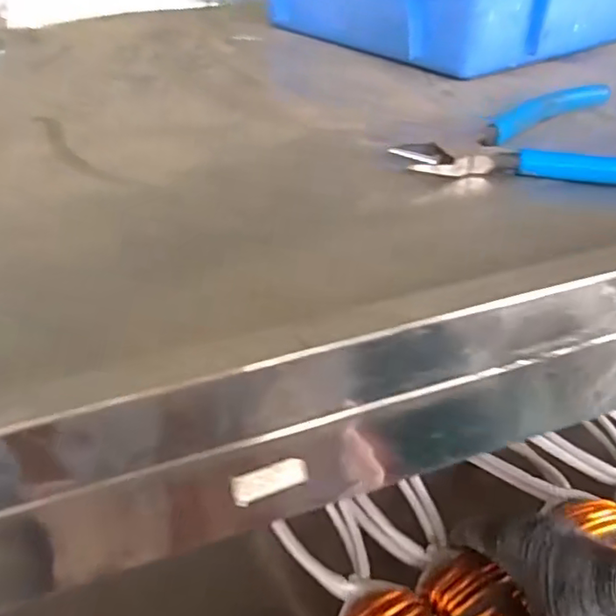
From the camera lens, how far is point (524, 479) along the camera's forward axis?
0.509m

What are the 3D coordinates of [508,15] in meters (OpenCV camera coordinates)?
(0.125, -0.182, 0.352)

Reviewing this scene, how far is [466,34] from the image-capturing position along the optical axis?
0.349 meters

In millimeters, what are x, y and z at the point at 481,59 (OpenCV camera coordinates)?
(111, -159, 363)

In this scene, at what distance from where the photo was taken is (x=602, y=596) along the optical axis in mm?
342

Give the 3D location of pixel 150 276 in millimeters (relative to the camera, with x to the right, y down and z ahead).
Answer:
(-56, -11, 205)

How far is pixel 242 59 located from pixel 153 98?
0.323 ft

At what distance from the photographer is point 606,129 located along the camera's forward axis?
303 mm

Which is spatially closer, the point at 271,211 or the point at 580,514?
the point at 271,211

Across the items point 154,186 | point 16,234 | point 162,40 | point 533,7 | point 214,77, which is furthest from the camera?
point 162,40

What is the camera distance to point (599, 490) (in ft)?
1.687

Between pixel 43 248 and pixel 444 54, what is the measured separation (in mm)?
275

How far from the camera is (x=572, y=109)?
0.320m

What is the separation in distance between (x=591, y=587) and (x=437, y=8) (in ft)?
1.207

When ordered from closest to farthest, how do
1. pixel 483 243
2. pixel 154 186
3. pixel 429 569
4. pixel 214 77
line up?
pixel 483 243, pixel 154 186, pixel 214 77, pixel 429 569

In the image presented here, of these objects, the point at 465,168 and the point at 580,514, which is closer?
the point at 465,168

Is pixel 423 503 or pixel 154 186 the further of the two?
pixel 423 503

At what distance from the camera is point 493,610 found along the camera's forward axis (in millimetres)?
410

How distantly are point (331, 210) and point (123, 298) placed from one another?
0.087 metres

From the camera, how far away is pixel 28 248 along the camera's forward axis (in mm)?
227

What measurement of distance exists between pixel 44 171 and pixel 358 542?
366mm

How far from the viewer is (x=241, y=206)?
0.233 metres
